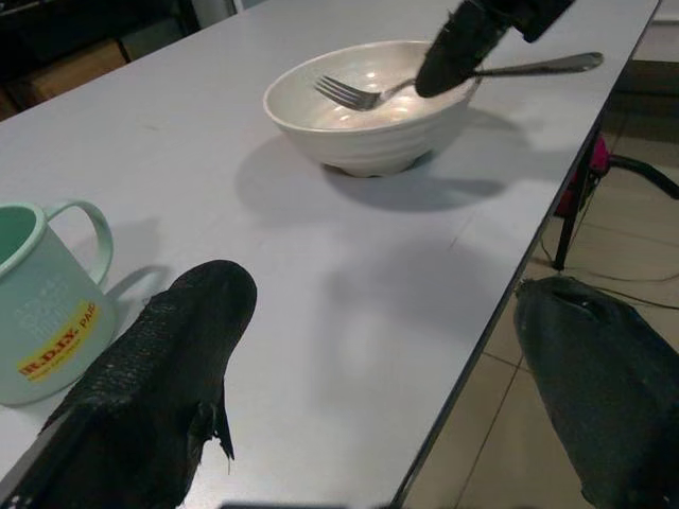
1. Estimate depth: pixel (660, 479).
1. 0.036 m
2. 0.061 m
2
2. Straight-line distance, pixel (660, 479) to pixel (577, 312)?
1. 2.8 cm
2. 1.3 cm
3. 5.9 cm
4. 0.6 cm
1
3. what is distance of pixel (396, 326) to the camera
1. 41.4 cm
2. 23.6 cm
2
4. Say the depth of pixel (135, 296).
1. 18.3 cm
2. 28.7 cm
2
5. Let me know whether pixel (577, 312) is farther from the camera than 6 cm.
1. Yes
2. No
1
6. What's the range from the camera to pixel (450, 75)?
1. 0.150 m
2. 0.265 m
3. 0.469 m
2
